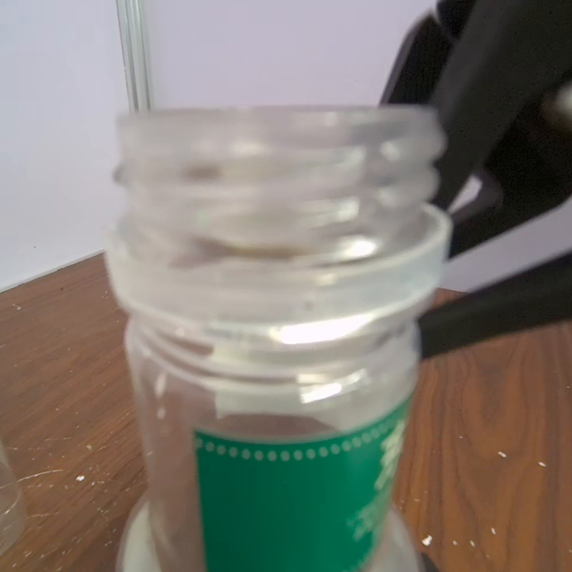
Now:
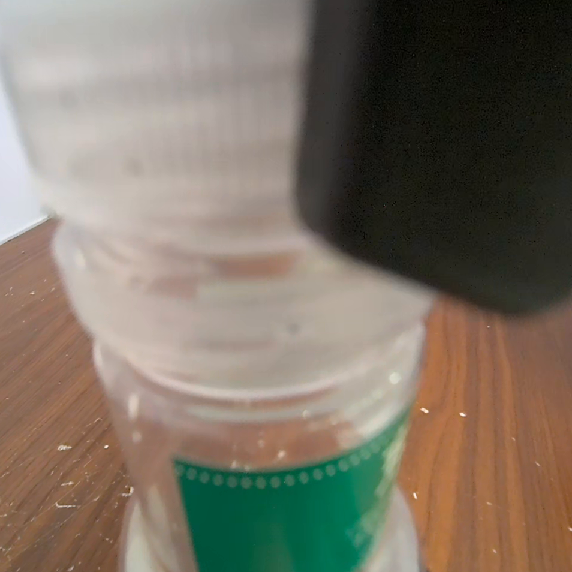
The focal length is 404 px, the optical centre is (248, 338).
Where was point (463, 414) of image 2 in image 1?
[542, 464]
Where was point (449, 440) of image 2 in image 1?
[528, 486]
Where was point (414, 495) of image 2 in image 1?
[493, 531]
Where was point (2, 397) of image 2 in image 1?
[99, 382]
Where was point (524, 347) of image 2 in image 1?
out of view
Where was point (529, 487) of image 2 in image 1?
out of view
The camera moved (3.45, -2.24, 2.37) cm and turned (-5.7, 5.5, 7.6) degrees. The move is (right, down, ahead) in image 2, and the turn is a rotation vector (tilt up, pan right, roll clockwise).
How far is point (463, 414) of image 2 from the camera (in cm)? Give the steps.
Same point in image 1: (542, 464)
Lens distortion: small, but non-square pixels can throw off triangulation
Depth by eye: about 27.6 cm
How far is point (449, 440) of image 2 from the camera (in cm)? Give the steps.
Same point in image 1: (528, 486)
Lens distortion: small, but non-square pixels can throw off triangulation
Depth by eye: about 25.9 cm
